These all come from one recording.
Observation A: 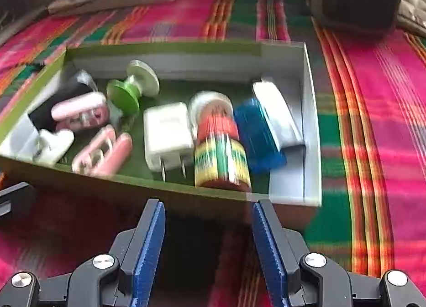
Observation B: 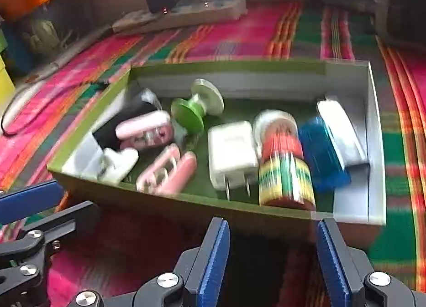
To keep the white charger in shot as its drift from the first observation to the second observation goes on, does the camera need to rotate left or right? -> right
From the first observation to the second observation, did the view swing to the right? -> no
